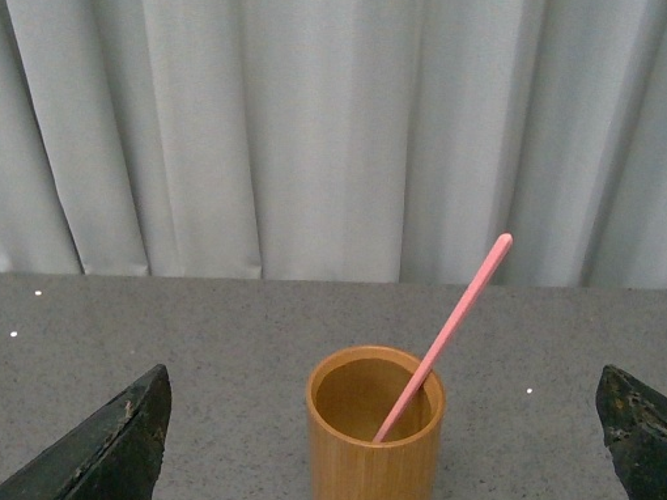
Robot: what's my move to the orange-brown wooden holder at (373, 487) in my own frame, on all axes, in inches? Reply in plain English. 0.6 inches to the right, 7.4 inches down and 4.5 inches forward, gripper frame.
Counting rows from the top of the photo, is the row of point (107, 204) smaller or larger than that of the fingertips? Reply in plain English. The row number is smaller for point (107, 204).
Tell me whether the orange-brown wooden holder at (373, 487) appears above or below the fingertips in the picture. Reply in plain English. In the picture, the orange-brown wooden holder at (373, 487) is below the fingertips.
